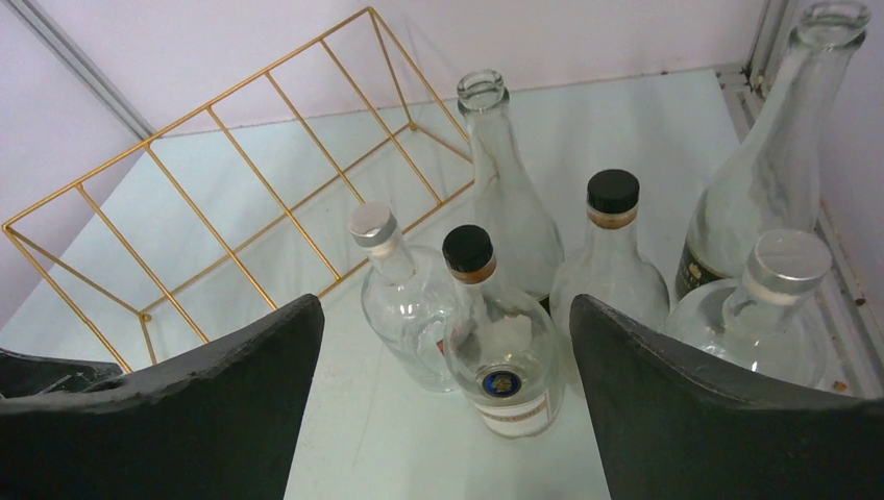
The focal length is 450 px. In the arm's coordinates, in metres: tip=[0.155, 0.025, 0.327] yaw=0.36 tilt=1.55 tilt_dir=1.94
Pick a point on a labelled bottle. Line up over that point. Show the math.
Labelled bottle: at (506, 349)
Where the gripper would land: (540, 489)
Offset right in the image ≈ -0.001 m
Offset up in the image ≈ 0.058 m
Image right, in the arm's axes = (cos(yaw), sin(yaw)) = (cos(0.36), sin(0.36)) = (0.936, 0.352)
Image up, in the arm's axes = (-sin(yaw), cos(yaw)) = (-0.352, 0.936)
Move = offset right · image right + offset up · image up = -0.001 · (0.936, 0.352) + 0.058 · (-0.352, 0.936) = (-0.021, 0.054) m
Target = tip + move = (0.155, 0.025) + (-0.021, 0.054) = (0.134, 0.079) m
Length of the move = √((-0.021)² + 0.054²) = 0.058 m
Lined up before moving (within 0.02 m)? 0.058 ≥ 0.02, so no
